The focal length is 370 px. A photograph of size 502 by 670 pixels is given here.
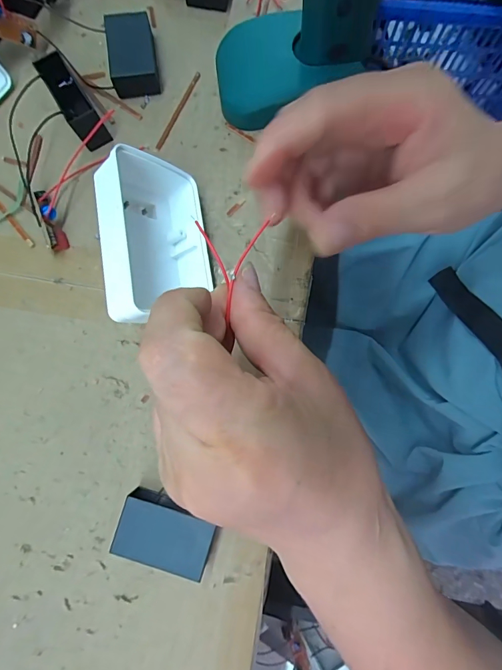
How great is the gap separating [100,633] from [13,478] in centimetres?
9.3

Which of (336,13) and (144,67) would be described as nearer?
(336,13)

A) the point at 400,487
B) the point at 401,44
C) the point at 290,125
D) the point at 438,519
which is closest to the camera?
the point at 290,125

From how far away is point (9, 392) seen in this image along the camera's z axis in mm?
221

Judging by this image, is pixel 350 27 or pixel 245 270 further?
pixel 350 27

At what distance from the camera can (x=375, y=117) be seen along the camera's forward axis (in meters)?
0.133

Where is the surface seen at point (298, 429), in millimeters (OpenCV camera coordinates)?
(14, 27, 107)

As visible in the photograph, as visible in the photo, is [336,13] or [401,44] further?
[401,44]

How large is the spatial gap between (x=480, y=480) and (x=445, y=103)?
0.268 meters

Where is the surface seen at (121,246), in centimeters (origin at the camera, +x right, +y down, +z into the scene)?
(-6.1, -4.2, 17.4)

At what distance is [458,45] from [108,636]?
111.5 cm

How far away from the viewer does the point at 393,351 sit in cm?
41.7

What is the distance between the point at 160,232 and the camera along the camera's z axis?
22.0cm

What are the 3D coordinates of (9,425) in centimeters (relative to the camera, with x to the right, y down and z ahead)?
(-13.8, 5.1, 21.8)

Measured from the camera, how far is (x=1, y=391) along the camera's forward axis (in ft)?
0.726

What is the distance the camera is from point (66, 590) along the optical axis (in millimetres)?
206

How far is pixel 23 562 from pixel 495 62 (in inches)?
45.84

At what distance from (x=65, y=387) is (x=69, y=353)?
0.066 ft

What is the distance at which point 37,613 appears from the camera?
0.671 feet

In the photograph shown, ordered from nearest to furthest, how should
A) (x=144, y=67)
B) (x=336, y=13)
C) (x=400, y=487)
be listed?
(x=336, y=13), (x=144, y=67), (x=400, y=487)

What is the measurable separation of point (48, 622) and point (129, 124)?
0.294 metres

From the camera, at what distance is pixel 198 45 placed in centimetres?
24.9

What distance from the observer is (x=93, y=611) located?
0.204 m
